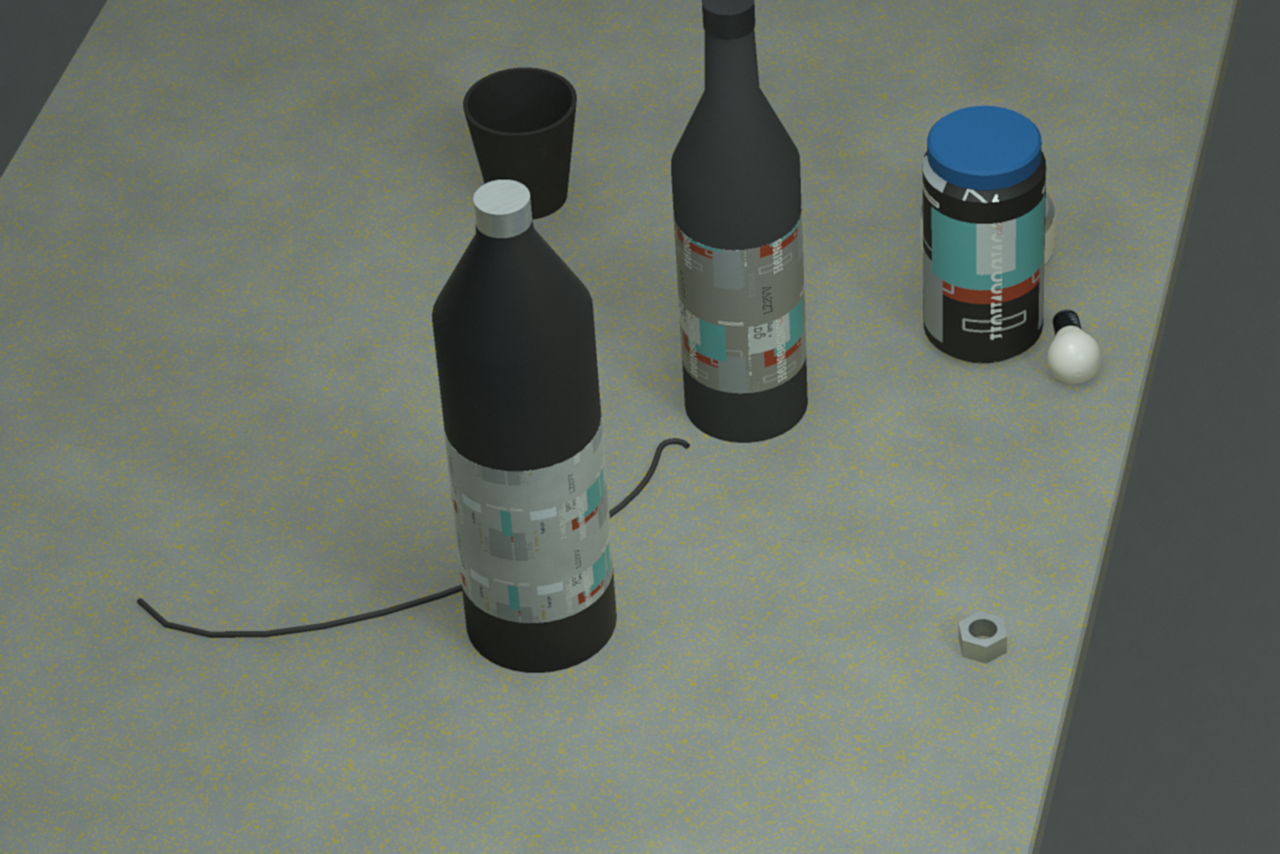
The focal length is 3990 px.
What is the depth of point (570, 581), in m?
2.25
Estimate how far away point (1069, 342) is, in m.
2.44
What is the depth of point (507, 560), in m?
2.23
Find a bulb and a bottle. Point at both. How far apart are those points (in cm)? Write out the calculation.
Bulb: pixel (1072, 350), depth ≈ 243.3 cm
Bottle: pixel (524, 444), depth ≈ 217.4 cm
Offset across the image ≈ 33.1 cm
Depth offset = 243.3 − 217.4 = 25.9 cm
Straight-line distance = √(offset across the image² + depth offset²) = √(33.1² + 25.9²) = 42.0 cm
